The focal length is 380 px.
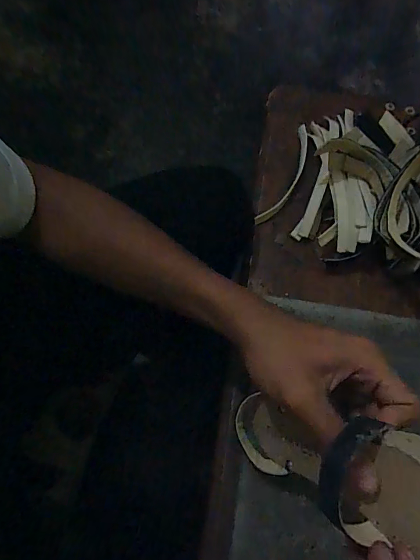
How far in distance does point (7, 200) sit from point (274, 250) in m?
0.274

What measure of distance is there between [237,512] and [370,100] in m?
0.526

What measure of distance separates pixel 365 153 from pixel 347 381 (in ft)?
0.905

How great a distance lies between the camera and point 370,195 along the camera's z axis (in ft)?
1.483

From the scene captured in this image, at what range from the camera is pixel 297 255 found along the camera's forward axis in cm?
43.3

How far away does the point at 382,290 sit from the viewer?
1.395 feet

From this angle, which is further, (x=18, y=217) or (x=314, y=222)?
(x=314, y=222)

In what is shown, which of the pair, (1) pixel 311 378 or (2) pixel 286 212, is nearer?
(1) pixel 311 378

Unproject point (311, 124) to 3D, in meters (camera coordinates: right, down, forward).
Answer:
(0.131, -0.201, 0.487)

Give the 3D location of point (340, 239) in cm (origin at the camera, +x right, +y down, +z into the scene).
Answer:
(14.3, -4.4, 41.4)

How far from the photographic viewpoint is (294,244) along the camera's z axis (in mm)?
436

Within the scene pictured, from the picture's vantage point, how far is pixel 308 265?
428 mm

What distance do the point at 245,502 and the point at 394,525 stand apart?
0.151m

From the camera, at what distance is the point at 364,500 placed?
231 mm

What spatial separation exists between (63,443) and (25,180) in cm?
38.1

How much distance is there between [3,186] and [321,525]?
15.08 inches

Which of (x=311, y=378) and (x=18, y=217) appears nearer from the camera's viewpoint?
(x=311, y=378)

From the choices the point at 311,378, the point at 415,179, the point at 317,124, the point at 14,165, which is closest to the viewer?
the point at 311,378

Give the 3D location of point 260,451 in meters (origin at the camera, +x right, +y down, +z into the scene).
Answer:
(0.044, 0.150, 0.331)

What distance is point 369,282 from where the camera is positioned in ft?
1.400

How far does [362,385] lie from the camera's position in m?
0.244

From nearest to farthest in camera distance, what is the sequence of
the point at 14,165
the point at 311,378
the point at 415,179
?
1. the point at 311,378
2. the point at 14,165
3. the point at 415,179

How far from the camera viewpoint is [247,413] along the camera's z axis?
0.349 meters
